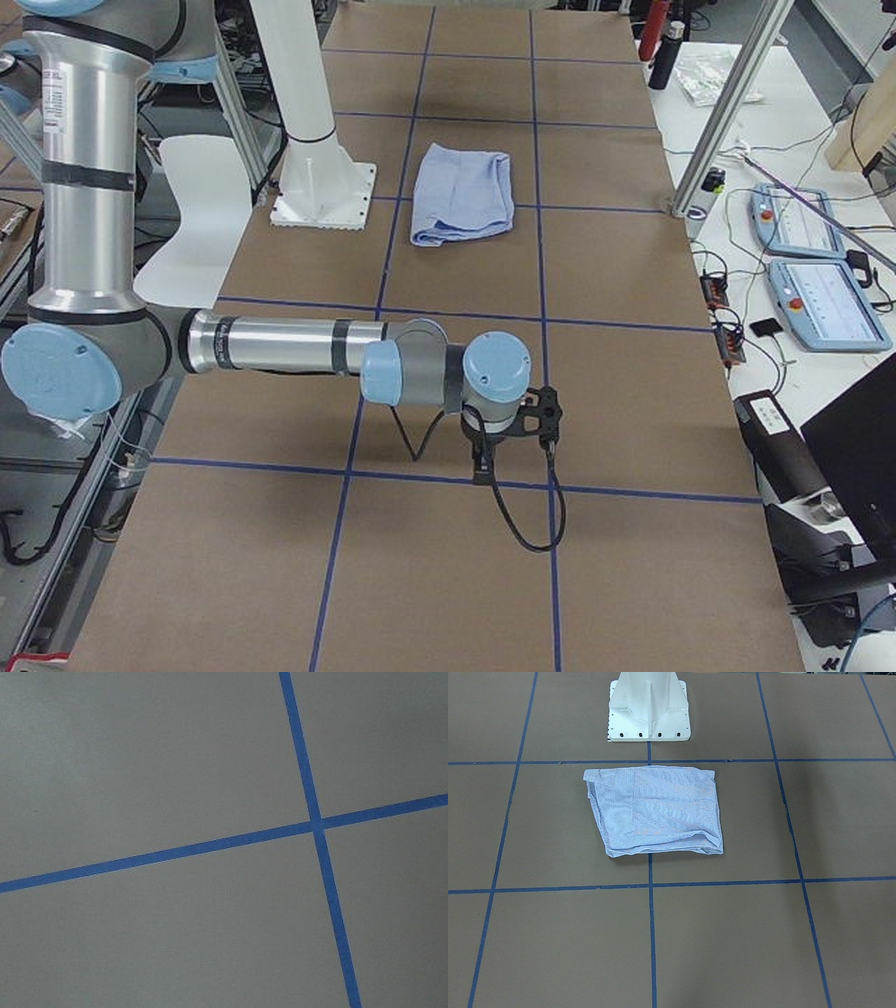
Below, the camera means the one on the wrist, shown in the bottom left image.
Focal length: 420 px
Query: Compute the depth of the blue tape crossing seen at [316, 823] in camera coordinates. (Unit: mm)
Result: approximately 373 mm
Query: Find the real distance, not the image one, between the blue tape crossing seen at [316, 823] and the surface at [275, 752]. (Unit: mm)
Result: approximately 75 mm
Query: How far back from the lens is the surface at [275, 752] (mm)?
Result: approximately 381 mm
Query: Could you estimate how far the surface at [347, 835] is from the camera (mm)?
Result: approximately 368 mm
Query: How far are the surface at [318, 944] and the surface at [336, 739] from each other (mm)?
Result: approximately 183 mm
